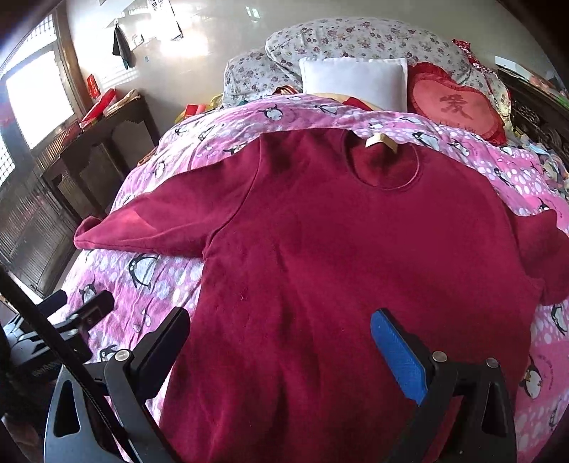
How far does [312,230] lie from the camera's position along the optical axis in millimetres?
214

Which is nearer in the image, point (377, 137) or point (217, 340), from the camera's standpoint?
point (217, 340)

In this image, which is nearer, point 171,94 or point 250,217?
point 250,217

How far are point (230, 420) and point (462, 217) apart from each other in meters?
0.290

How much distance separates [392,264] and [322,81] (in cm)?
72.4

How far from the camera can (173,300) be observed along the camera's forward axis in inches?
8.93

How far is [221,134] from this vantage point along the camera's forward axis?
33.3 centimetres

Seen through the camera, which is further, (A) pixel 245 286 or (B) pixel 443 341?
(A) pixel 245 286

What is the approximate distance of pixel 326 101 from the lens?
16.48 inches

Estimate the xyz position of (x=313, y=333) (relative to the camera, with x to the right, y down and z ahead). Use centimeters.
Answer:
(2.6, 7.1, 16.4)

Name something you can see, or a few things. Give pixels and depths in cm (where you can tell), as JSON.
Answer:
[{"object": "pink penguin blanket", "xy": [142, 285], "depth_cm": 24.0}, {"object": "red heart cushion", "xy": [455, 103]}, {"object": "white pillow", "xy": [355, 80], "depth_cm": 54.2}]

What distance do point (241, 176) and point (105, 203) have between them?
2.449m

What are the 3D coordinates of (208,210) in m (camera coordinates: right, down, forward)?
(-0.090, -0.043, 0.260)

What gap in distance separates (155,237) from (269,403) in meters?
0.227

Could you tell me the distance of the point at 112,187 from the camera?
1.861 m

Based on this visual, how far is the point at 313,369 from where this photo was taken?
14.8 centimetres

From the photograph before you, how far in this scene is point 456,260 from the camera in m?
0.156

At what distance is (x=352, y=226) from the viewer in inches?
8.07
